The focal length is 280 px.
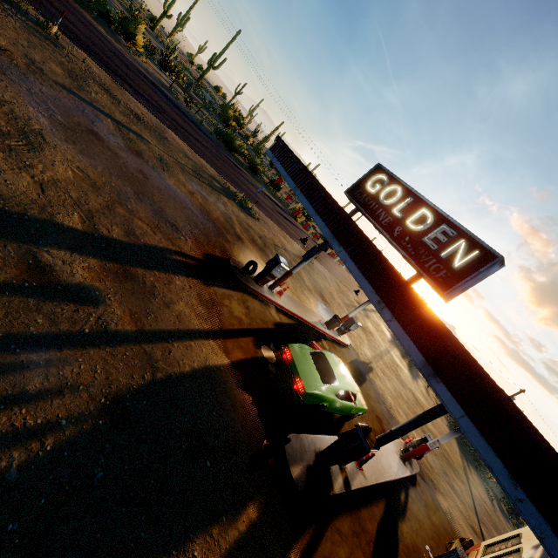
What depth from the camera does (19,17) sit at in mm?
10562

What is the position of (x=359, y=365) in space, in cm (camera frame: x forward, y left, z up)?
(1805, -522, -561)

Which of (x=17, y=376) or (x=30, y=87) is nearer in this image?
(x=17, y=376)

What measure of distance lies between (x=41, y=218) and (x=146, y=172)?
6.06 metres

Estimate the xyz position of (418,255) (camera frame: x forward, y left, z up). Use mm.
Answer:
(7715, -3845, 639)

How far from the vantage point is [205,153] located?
20000 mm

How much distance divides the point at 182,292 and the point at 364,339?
781 inches

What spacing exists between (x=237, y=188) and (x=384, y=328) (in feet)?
92.1

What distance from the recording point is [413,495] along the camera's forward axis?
461 inches

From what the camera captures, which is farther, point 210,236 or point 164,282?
point 210,236

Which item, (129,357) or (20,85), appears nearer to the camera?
(129,357)

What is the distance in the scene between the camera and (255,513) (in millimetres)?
5301

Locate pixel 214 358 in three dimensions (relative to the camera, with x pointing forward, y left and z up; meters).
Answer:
(7.20, 1.65, -2.06)

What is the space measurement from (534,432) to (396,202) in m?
6.90

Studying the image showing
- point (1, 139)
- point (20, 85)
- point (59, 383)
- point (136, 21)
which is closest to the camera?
point (59, 383)

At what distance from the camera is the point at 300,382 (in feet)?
27.2

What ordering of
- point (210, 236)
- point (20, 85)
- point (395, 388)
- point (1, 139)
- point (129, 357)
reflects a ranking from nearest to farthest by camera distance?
point (129, 357) < point (1, 139) < point (20, 85) < point (210, 236) < point (395, 388)

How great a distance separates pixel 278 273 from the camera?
12.1 metres

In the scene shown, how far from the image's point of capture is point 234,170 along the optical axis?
979 inches

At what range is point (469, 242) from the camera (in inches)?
278

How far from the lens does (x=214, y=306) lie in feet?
29.2

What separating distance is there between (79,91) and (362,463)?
55.6ft

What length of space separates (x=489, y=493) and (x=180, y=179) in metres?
34.1
